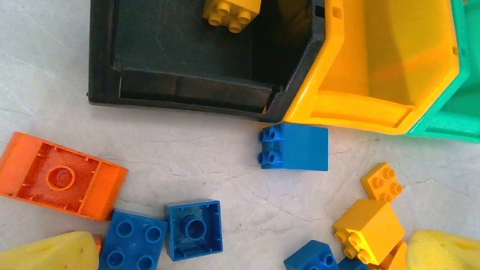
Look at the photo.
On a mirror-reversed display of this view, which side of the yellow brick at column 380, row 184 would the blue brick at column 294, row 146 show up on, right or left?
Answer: right
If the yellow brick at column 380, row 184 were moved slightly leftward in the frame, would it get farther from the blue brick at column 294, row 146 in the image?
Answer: no
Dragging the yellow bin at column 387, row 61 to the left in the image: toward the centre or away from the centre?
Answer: toward the centre
